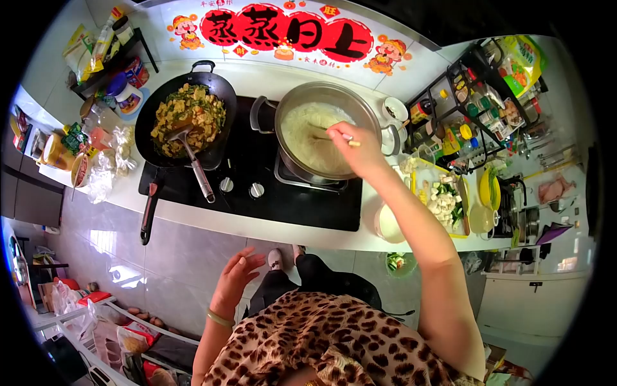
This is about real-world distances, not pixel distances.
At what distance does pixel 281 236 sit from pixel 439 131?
26.53 inches

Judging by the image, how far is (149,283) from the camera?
1081 millimetres

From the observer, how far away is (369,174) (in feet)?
1.048

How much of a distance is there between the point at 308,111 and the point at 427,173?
0.554 meters

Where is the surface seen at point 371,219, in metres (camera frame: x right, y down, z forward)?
(0.231, 0.089, 0.610)

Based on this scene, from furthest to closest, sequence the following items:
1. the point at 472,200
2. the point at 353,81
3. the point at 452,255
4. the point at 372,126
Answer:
the point at 472,200 → the point at 353,81 → the point at 372,126 → the point at 452,255

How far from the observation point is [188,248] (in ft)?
3.921

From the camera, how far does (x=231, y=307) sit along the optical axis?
36.2 cm

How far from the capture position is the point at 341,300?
0.291m

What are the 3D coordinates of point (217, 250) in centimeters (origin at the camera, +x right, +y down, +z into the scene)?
(-55.2, 38.9, 118.6)

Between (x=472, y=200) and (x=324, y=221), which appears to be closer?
(x=324, y=221)

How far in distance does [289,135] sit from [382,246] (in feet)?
1.497

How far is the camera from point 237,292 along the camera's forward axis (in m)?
0.389

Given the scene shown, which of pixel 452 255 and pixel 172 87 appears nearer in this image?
pixel 452 255

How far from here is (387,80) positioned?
60.9 cm

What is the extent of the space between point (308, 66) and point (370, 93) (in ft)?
0.919

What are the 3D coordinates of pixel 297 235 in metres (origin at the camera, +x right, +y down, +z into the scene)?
(-0.009, 0.127, 0.567)

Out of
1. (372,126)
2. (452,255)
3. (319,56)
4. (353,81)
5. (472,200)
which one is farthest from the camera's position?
(472,200)

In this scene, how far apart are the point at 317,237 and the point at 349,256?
97.4 cm

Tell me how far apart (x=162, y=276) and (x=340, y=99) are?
1552 millimetres

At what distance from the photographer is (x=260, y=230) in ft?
1.810

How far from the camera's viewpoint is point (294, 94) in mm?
437
